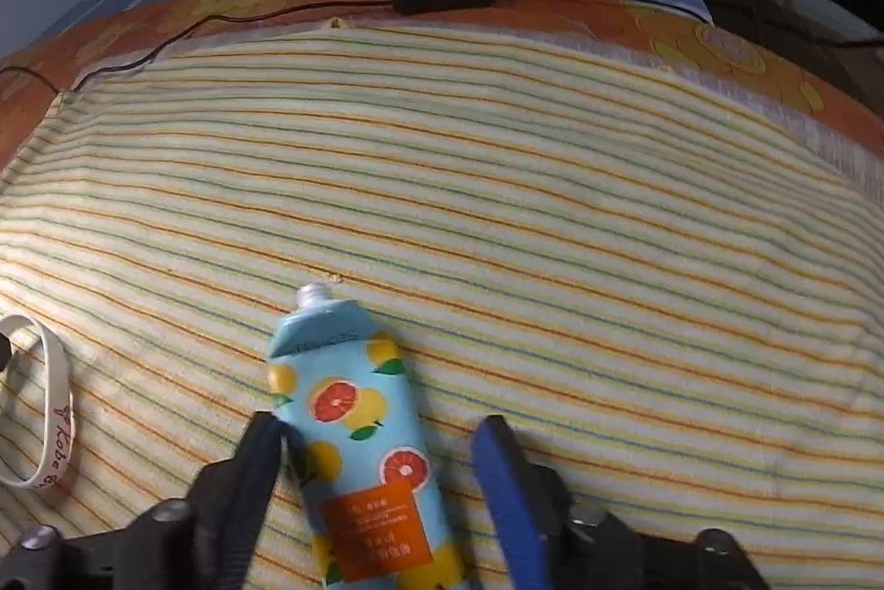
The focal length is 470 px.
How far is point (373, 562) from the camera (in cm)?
10.3
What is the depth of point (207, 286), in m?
0.159
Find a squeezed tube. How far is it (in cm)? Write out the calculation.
Position in the image: (369, 455)
Endpoints: (301, 497), (431, 454)
Apparent size = √((431 - 301)² + (497 - 454)²) = 137 px
True size ≈ 3.5 cm
Depth = focal length · true size / apparent size = 470 · 3.5 / 137 = 12.0 cm
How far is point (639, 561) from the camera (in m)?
0.056
